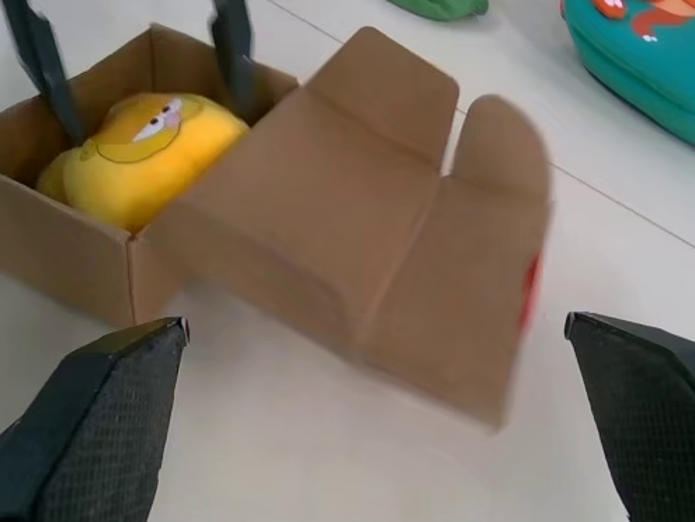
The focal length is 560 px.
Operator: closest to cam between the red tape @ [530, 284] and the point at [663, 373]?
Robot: the point at [663, 373]
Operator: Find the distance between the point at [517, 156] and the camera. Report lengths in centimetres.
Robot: approx. 29.6 cm
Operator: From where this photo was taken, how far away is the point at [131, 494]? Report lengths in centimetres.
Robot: approx. 7.3 cm
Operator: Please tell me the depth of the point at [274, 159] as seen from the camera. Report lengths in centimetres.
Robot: approx. 24.3 cm
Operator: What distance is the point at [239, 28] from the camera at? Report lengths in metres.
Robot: approx. 0.264 m
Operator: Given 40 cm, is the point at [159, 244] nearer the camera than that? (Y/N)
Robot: Y
